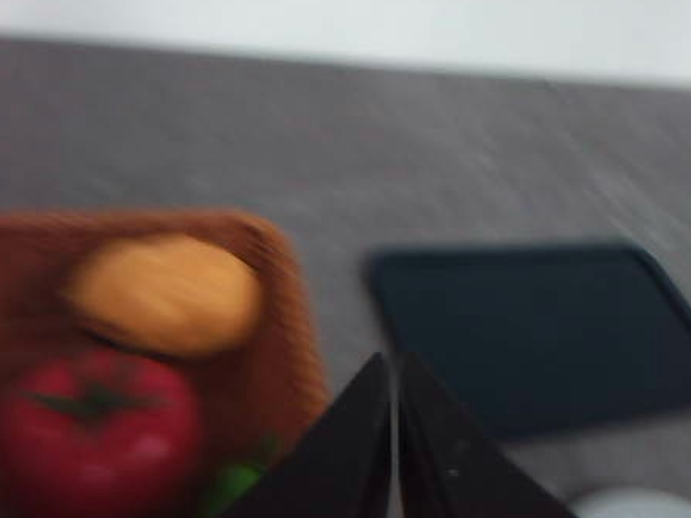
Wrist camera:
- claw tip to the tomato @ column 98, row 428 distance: 0.228 m
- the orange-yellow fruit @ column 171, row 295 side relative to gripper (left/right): left
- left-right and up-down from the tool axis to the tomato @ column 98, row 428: 0.127 m to the left, 0.124 m down
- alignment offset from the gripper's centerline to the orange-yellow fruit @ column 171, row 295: 0.119 m to the left, 0.105 m down
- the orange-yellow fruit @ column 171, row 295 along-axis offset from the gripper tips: 0.227 m
